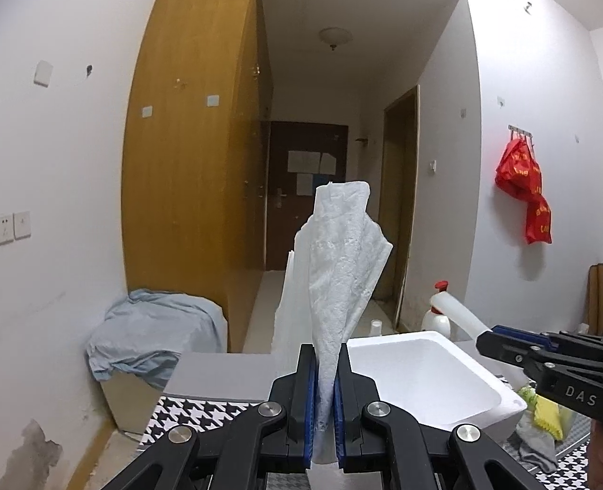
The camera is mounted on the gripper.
Range to the surface at (285, 78) in feet? Roughly is fine. Spell it out.

eleven feet

Which of the two, the surface at (108, 420) or the surface at (430, 119), is further from the camera?

the surface at (430, 119)

Ranking the surface at (143, 301) and the surface at (381, 302) by distance from the camera, which comes out farther?

the surface at (381, 302)

Need the closer of the surface at (329, 71) and the surface at (251, 311) to the camera.

the surface at (251, 311)

Estimate the true distance between the surface at (430, 119) and the surface at (381, 302). In feet, please. Roughly is fine. Spell it out.

six feet

The surface at (108, 420) is how far from the surface at (285, 78) in feet? Roughly is fine. Spell it out.

thirteen feet

